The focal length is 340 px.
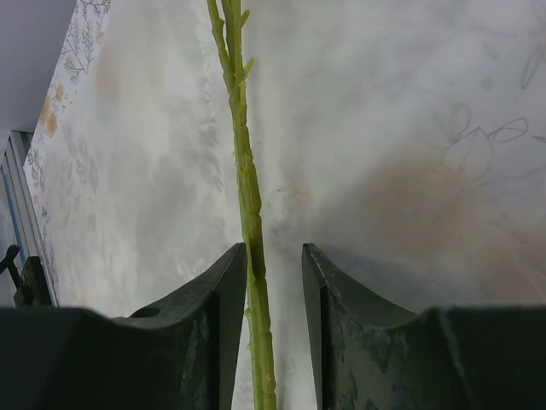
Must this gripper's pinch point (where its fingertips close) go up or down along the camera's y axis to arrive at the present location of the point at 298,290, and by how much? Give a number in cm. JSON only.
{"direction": "down", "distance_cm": 1.9}

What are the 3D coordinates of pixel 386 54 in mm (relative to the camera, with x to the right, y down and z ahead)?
(44, -61, 131)

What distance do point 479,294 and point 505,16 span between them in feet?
0.298

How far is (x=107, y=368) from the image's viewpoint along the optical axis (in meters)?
0.035

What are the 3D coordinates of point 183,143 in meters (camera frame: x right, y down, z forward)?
(-0.059, -0.041, 0.213)

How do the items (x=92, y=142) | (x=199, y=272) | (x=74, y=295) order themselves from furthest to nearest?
(x=74, y=295) → (x=92, y=142) → (x=199, y=272)

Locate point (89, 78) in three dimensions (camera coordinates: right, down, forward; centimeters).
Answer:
(-17.5, -12.2, 31.0)

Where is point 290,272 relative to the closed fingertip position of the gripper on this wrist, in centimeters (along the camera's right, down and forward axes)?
(0.8, 1.1, 0.9)

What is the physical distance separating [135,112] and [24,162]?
12.38 inches

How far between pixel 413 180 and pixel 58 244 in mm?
366

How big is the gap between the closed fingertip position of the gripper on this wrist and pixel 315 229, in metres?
0.022

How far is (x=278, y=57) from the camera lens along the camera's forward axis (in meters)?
0.165

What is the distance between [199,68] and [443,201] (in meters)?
0.160

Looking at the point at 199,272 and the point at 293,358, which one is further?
the point at 199,272

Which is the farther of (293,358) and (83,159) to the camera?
(83,159)

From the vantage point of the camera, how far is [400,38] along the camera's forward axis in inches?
5.04

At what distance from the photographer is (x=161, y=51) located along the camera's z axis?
230 mm

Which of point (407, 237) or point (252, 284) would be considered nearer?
point (407, 237)

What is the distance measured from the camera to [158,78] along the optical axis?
0.233 metres

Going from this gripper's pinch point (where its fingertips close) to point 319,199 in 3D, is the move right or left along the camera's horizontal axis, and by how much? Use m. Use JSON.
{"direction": "right", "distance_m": 0.021}

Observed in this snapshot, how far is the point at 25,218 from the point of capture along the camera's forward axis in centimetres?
42.9

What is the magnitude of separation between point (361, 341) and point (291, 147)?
0.125m

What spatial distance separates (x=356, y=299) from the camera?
0.082m

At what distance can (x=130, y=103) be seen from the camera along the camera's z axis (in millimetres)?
257

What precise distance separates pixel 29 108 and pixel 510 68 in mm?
563

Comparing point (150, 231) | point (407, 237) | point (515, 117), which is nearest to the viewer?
point (515, 117)

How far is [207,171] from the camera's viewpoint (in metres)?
0.198
